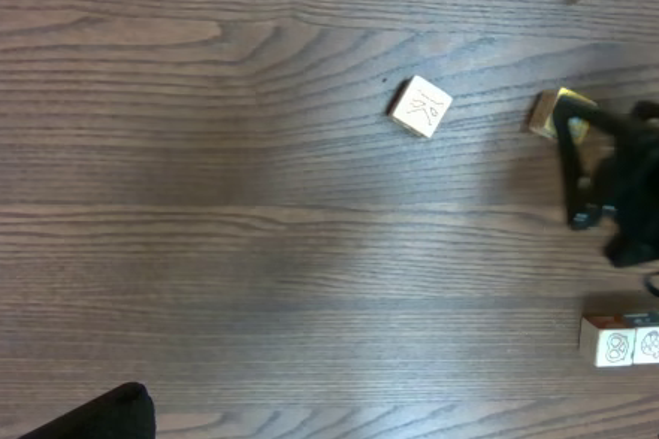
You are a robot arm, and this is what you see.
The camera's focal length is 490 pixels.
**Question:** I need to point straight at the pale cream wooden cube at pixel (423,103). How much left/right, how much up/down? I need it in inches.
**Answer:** 0.6 right, 0.5 up

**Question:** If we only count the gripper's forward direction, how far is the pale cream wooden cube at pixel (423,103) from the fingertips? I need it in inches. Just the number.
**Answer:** 9.9

